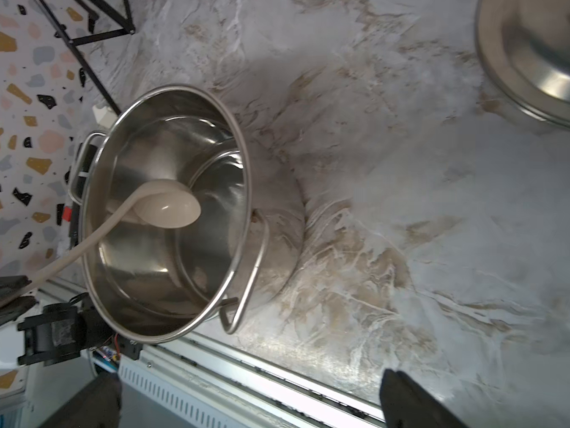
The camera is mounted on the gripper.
Which way, and how far, should the hand shift sideways to be centered on the large steel pot near column 164, row 277?
Answer:
left by 131 mm
if the hand moves 100 mm straight ahead, does it still fall short of the large steel pot near column 164, row 277
Yes or no?
Answer:
yes
The gripper needs to line up with the spoon near column 162, row 201; what side-to-side move does that take?
Answer:
left by 99 mm
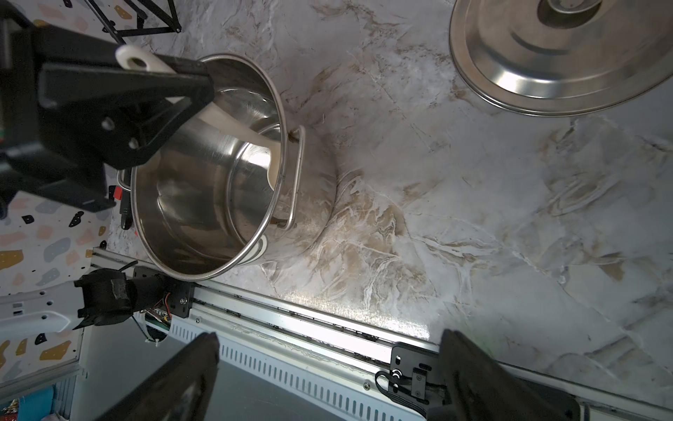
Which way, and how far, should the hand shift sideways to be centered on the pot near column 211, row 216?
Answer:
left by 221 mm
if the hand moves 60 mm straight ahead, does it still fall short of the cream-beige plastic ladle-like spoon near column 131, row 56
Yes or no?
Answer:
yes
The gripper needs to line up with the lid near column 548, row 57; what side-to-side move does that take?
Answer:
right by 263 mm
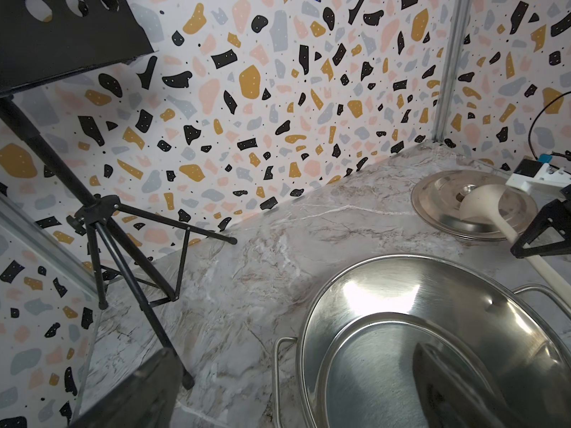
Which way, and how far, should the hand shift sideways to be centered on the pot near column 402, row 300?
Answer:
right by 174 mm
if the hand moves 100 mm straight ahead, does it still fall short of the pot near column 402, row 300
Yes or no?
Answer:
yes
